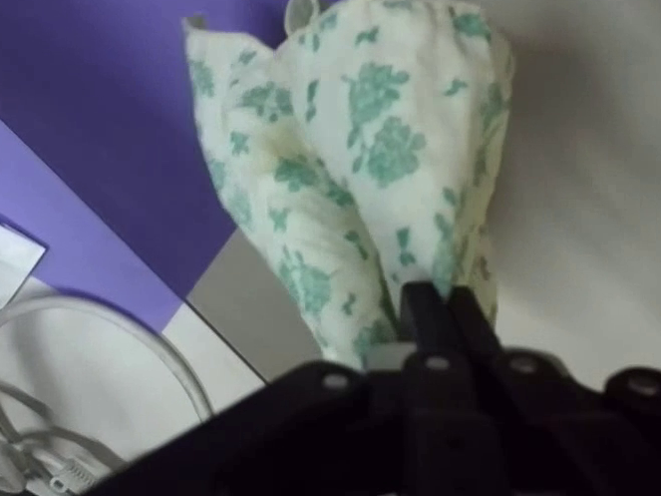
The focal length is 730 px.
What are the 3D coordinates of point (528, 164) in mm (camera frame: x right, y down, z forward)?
(115, -49, 429)

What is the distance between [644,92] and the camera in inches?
16.40

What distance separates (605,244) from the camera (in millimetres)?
452

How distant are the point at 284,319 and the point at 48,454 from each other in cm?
18.8

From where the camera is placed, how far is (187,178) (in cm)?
42.1

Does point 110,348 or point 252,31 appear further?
point 110,348

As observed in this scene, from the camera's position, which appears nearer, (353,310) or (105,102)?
(353,310)

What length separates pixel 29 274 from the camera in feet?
1.437

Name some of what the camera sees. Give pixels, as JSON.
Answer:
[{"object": "cloth", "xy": [364, 140]}]

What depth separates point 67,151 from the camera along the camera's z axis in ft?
1.346

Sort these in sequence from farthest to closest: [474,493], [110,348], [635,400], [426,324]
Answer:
[110,348] → [426,324] → [635,400] → [474,493]

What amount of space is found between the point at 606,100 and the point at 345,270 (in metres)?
0.295

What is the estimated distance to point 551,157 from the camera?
42.8 cm

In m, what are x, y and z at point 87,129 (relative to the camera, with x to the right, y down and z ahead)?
(-0.136, -0.067, 0.406)

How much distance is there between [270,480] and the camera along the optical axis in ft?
0.339

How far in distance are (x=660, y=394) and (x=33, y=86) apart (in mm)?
367

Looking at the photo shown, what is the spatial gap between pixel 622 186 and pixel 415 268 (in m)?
0.311

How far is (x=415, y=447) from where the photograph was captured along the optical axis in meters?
0.098
